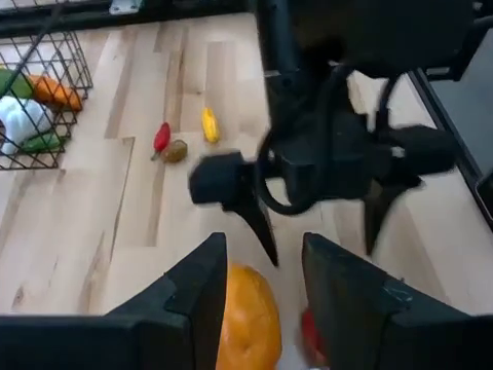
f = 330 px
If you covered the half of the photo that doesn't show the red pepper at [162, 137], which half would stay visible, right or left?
left
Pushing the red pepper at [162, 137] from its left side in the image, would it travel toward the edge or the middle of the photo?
the middle
